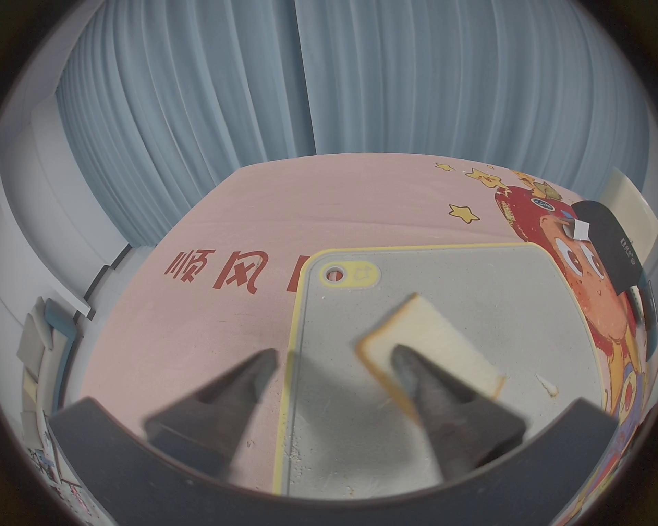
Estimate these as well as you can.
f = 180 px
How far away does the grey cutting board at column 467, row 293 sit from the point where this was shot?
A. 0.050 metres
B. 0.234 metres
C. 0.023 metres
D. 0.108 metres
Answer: D
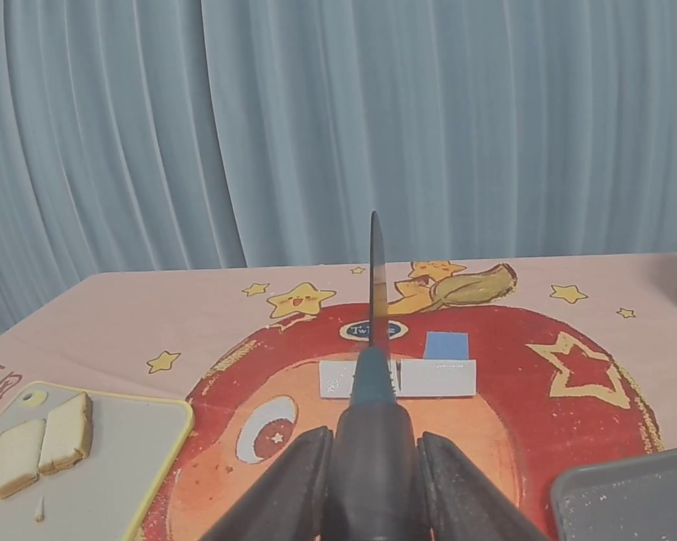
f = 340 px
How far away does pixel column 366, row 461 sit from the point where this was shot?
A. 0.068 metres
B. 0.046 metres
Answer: A
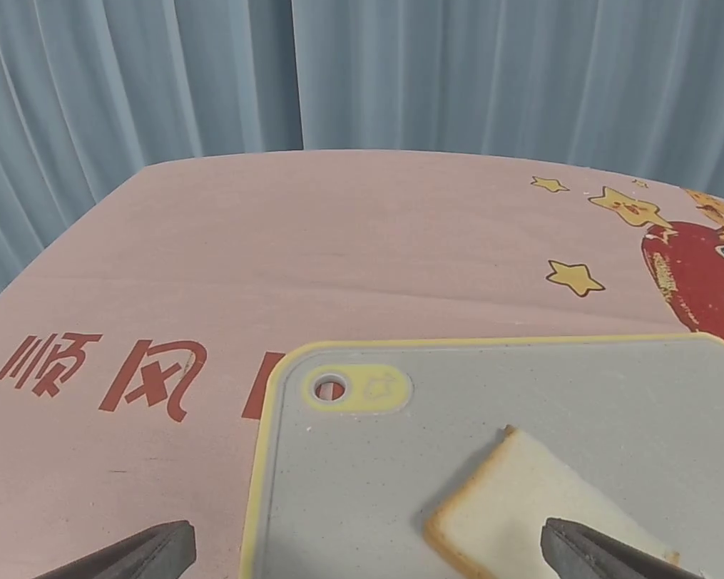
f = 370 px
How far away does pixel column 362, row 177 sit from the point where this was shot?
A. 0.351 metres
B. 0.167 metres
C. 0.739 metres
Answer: A
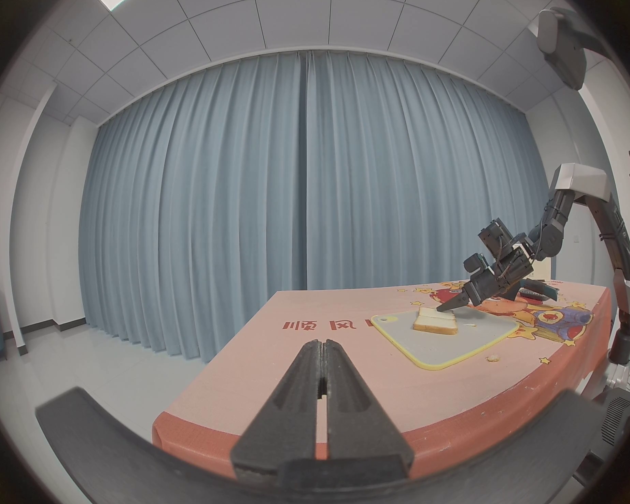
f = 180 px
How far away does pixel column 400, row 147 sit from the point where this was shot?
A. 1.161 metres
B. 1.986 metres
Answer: A
